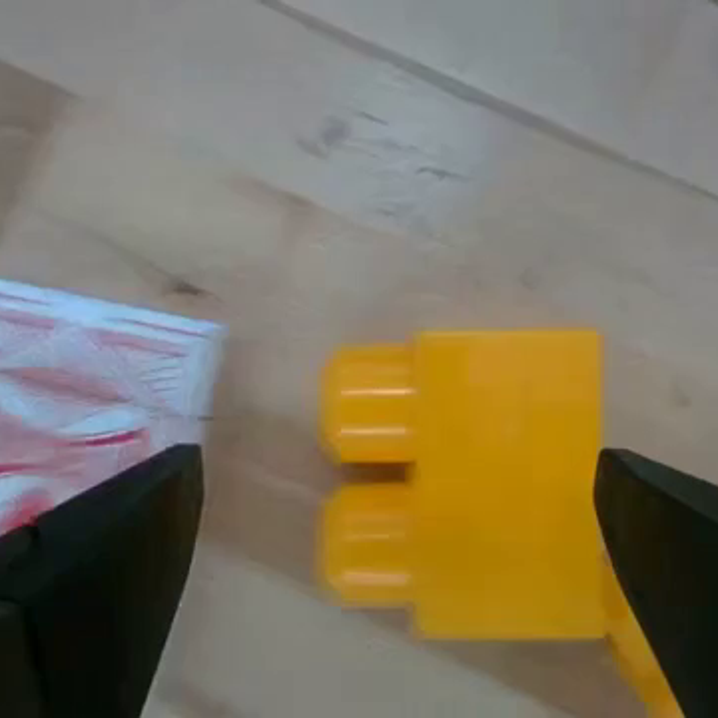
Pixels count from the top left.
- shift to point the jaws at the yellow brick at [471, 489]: right 0.7 in / down 0.7 in
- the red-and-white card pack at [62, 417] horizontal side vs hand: left
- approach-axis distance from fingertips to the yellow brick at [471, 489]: 0.9 in
